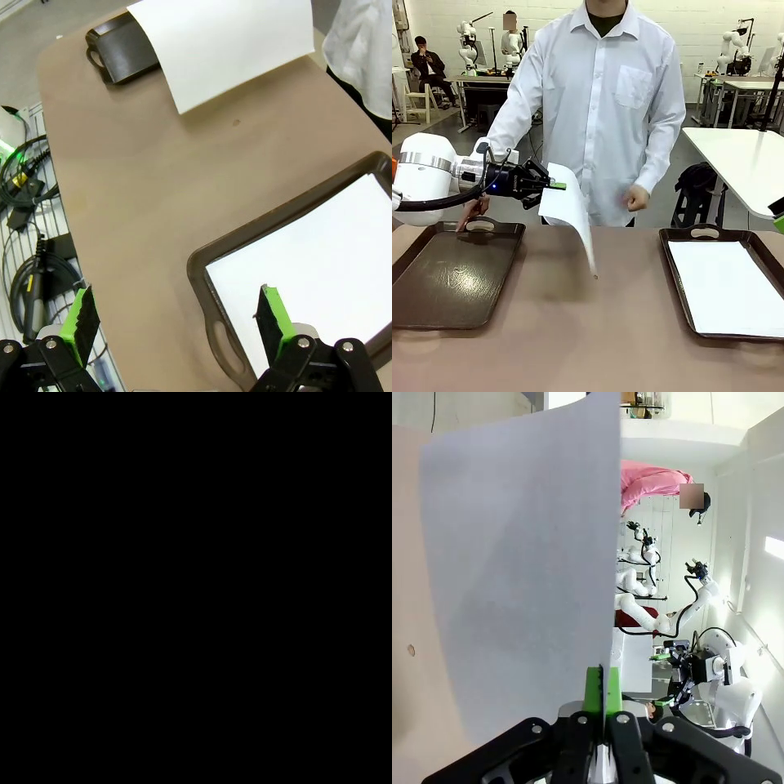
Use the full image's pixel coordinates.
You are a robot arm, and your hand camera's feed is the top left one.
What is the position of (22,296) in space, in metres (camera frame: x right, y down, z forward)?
(-0.416, 0.242, 0.596)

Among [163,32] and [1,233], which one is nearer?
[163,32]

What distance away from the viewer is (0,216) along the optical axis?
2.322ft

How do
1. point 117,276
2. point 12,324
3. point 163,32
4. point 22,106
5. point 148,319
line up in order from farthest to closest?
point 22,106, point 12,324, point 117,276, point 148,319, point 163,32

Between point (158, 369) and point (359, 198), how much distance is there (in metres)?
0.408

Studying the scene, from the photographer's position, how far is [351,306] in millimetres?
368

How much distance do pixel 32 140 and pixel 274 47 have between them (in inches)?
27.98

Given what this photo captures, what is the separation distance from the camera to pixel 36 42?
2.376 meters

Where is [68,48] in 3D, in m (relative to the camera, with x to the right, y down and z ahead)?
(-0.366, -0.436, 0.732)

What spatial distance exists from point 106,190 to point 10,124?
1.578 ft

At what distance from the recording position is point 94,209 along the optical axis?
19.85 inches

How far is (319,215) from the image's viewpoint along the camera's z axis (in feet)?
1.411

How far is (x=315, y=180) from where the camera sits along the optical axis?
0.460 m

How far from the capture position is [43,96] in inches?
26.00

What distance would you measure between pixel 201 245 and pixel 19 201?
1.729 feet

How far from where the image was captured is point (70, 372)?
76 mm

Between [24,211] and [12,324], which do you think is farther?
[24,211]
